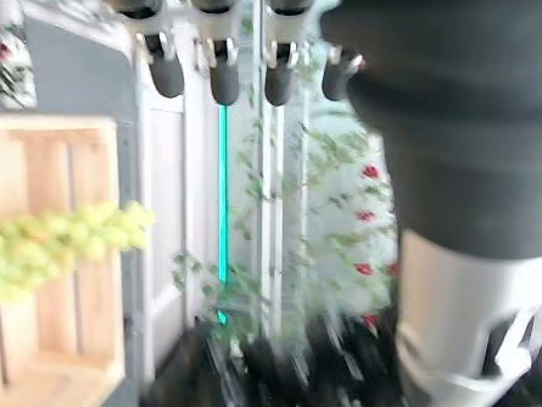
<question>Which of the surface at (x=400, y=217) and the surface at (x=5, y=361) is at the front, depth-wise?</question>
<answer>The surface at (x=400, y=217) sits closer.</answer>
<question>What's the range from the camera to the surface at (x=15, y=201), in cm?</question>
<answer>It's 47.7 cm away.</answer>
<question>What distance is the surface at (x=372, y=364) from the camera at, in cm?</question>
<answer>26.5 cm, roughly.</answer>
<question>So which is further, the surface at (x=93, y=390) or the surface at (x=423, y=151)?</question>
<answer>It would be the surface at (x=93, y=390).</answer>
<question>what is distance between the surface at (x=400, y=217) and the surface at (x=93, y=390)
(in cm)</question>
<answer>Straight line: 61.3 cm.</answer>
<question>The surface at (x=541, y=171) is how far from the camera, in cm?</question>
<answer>It's 6.2 cm away.</answer>
